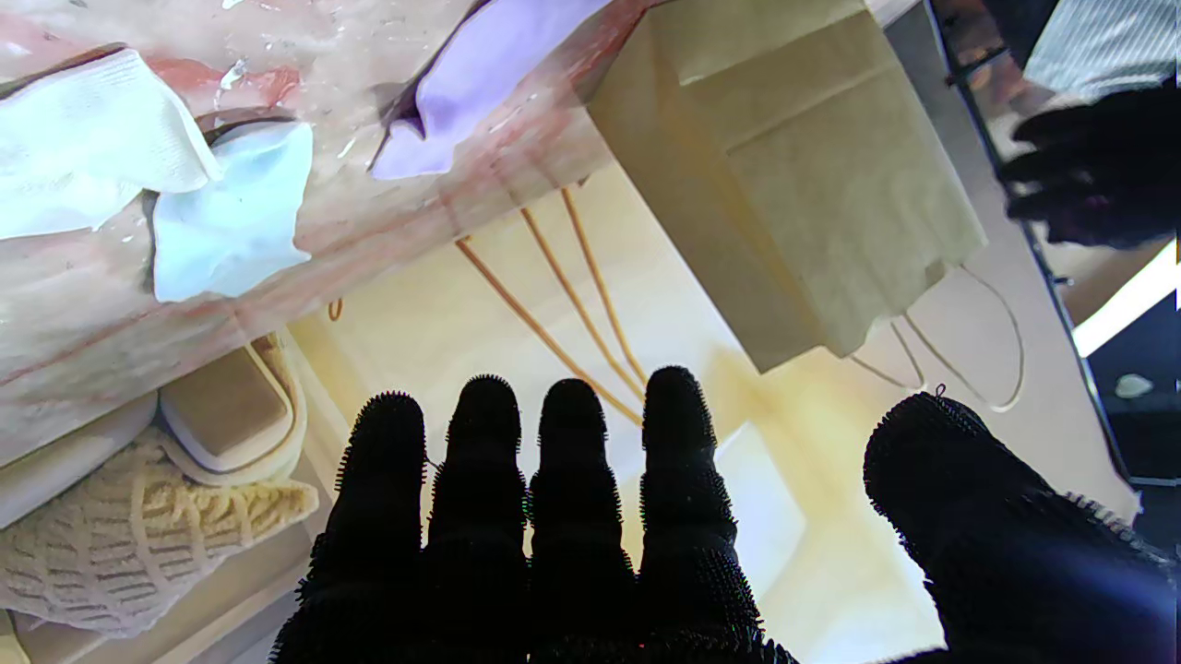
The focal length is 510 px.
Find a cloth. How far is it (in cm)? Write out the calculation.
Pixel: (223, 224)
Edge pixels: (153, 211), (296, 211)
Span in the image = 296 − 153 = 143 px
True span ≈ 7.7 cm
Distance = focal length × true span ÷ span in the image = 510 × 7.7 ÷ 143 = 27.5 cm
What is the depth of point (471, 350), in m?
0.638
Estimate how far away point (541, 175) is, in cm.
53.6
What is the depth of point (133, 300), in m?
0.302
